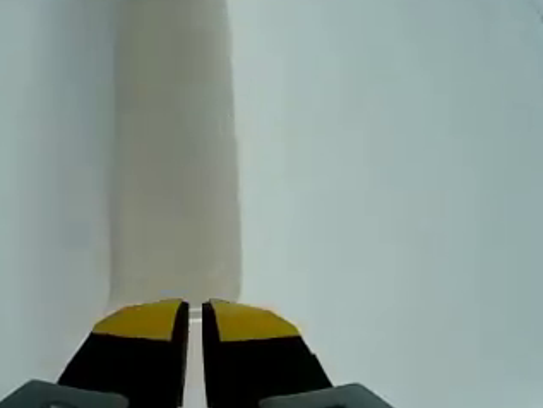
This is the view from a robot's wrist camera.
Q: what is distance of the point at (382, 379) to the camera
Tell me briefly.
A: 197 millimetres, roughly.
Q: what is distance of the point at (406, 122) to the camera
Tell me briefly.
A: 218 millimetres, roughly.
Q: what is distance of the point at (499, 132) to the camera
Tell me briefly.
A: 242 millimetres, roughly.
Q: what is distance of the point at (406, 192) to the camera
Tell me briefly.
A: 212 millimetres, roughly.
